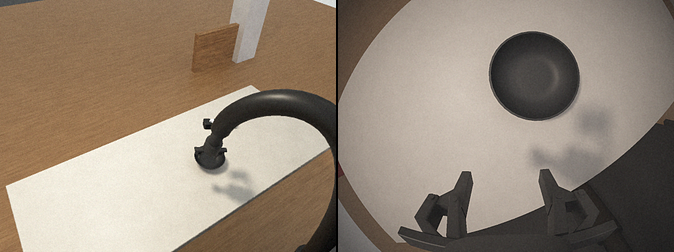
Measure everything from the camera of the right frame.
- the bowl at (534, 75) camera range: 0.218m
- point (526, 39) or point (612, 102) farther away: Point (612, 102)
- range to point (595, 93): 0.220m
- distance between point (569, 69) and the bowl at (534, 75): 0.057m
